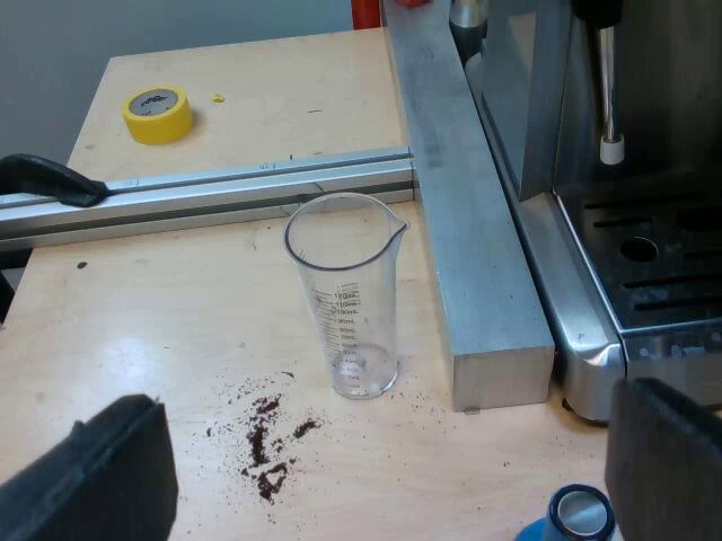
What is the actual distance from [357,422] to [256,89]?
0.373 m

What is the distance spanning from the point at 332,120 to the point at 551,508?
406mm

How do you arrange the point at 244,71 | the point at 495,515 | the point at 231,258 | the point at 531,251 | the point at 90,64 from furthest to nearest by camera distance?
the point at 90,64 → the point at 244,71 → the point at 231,258 → the point at 531,251 → the point at 495,515

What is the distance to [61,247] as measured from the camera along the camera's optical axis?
506mm

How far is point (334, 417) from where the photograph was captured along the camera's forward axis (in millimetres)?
380

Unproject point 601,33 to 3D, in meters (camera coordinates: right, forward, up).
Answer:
(0.112, 0.335, 0.124)

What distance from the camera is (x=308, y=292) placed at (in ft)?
1.071

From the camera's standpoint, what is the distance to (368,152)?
1.657 feet

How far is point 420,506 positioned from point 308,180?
0.247 meters

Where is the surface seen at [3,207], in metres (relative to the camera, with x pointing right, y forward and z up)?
(-0.268, 0.506, 0.058)

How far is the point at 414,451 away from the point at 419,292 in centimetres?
11.6

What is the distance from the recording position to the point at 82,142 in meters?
0.600

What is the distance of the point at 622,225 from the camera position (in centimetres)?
38.7

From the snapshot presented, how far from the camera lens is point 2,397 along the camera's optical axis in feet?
1.354

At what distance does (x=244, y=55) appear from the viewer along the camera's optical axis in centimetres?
67.4

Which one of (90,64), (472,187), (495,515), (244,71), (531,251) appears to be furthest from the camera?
(90,64)

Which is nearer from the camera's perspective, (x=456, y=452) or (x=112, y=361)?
(x=456, y=452)

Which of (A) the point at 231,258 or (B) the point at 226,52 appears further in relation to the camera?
(B) the point at 226,52

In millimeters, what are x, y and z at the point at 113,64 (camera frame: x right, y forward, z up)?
(-256, 689, 223)

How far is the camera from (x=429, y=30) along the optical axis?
572 millimetres

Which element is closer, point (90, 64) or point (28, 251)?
point (28, 251)

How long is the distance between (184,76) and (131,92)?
52 millimetres

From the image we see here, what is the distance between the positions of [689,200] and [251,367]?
0.896 ft
